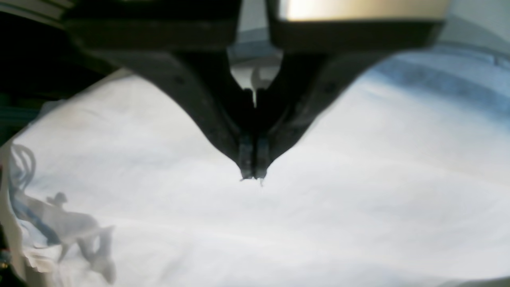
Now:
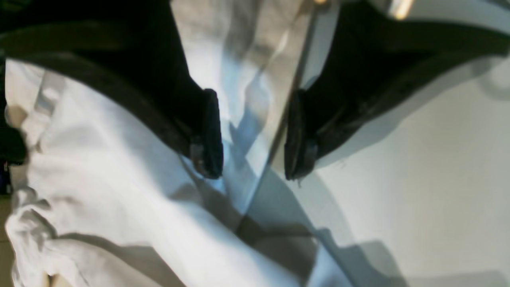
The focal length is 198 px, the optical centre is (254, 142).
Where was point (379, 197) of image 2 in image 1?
[426, 275]
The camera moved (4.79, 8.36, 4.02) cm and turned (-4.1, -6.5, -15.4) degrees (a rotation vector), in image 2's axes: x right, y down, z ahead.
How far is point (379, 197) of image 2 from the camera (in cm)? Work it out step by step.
Same point in image 1: (426, 275)
Lens distortion: too large to triangulate
Depth by eye ≈ 9.6 cm
